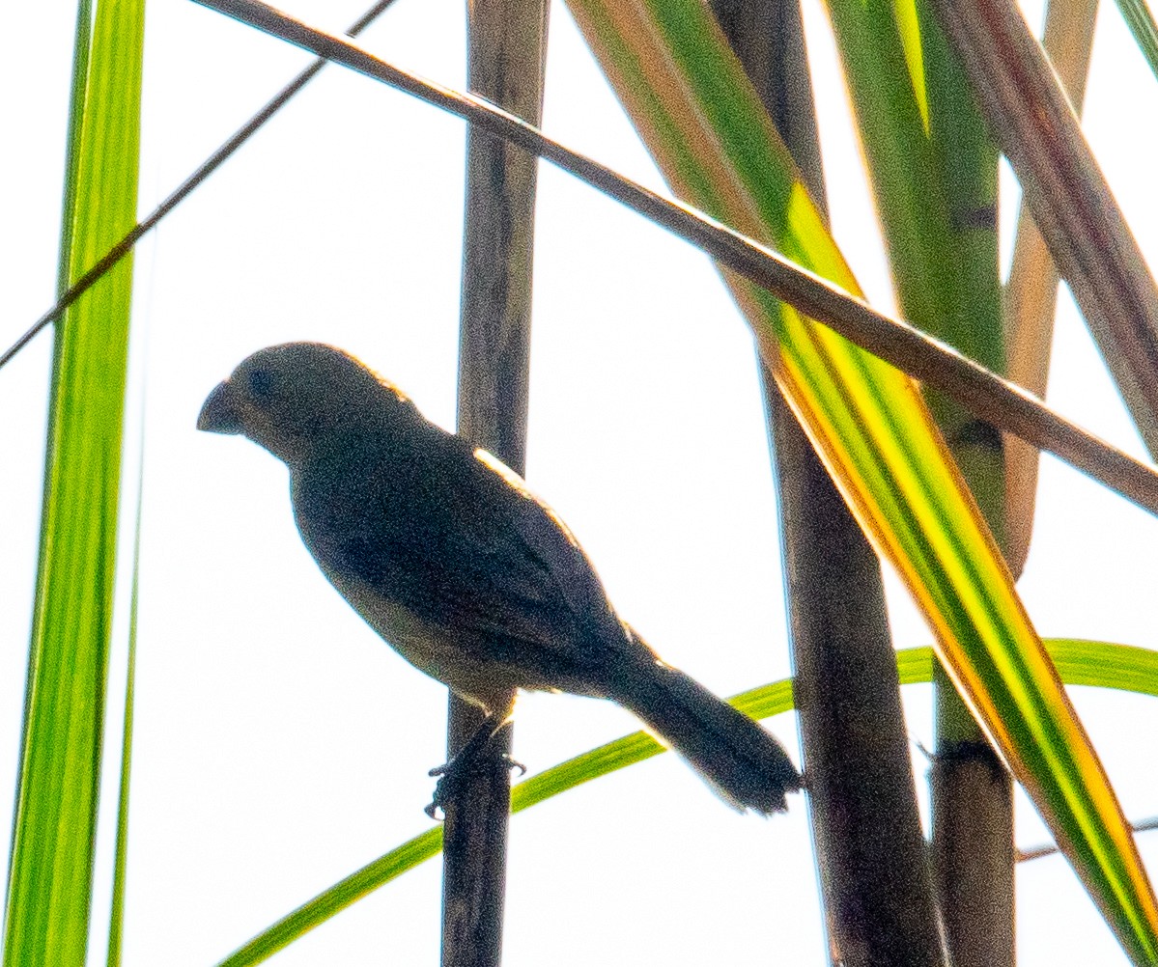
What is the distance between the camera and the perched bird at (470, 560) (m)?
0.292 m
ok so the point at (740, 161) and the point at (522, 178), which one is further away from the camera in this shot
the point at (522, 178)
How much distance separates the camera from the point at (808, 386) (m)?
0.174 m
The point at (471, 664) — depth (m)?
0.293 m
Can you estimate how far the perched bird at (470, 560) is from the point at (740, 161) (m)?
0.129 m
